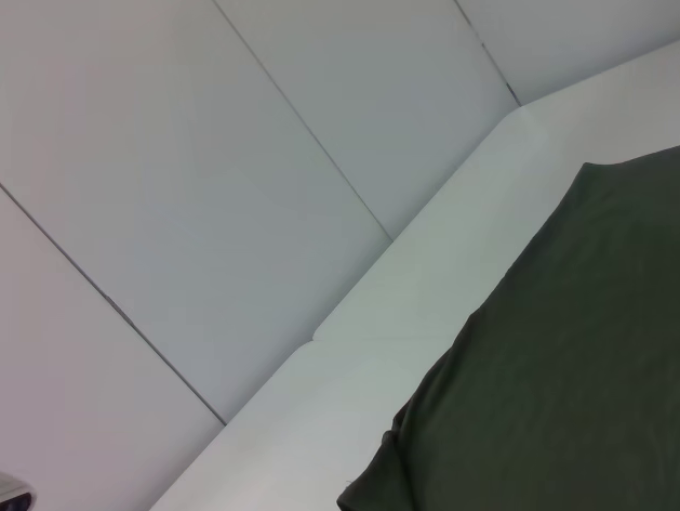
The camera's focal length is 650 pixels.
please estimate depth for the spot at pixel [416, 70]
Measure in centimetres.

109.0 cm

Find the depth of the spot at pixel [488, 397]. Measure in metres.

0.536 m

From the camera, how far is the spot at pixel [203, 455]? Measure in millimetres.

844 mm

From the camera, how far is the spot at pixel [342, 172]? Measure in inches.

40.1 in

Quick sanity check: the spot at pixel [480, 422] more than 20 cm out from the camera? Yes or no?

yes

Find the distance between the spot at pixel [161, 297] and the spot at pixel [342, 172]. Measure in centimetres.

33.6 cm

